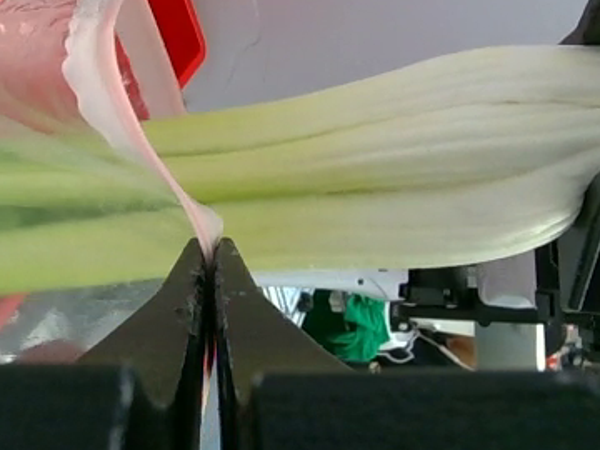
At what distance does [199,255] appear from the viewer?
13.2cm

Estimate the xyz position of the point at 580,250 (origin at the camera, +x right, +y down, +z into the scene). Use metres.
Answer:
(0.072, 0.006, 0.179)

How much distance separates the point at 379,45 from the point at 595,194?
59.9 centimetres

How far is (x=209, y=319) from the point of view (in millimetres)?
108

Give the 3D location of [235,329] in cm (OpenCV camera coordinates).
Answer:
(-0.9, 1.5, 9.4)

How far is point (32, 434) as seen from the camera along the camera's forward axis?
1.27 inches

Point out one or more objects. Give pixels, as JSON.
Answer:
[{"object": "pink zipper", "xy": [107, 57]}, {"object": "bag", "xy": [35, 40]}]

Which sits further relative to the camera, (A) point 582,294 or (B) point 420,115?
(A) point 582,294

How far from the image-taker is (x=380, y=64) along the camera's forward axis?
741mm

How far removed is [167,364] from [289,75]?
0.724 meters

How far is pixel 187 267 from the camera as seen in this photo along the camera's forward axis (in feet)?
0.404

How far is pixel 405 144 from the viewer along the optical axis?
162 mm

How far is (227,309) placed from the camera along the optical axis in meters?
0.101

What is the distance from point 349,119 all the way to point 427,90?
0.020 metres

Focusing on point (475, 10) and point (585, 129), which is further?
point (475, 10)

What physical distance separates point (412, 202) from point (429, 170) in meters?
0.010

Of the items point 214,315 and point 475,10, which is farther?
point 475,10

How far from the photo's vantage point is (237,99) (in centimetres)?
81.4
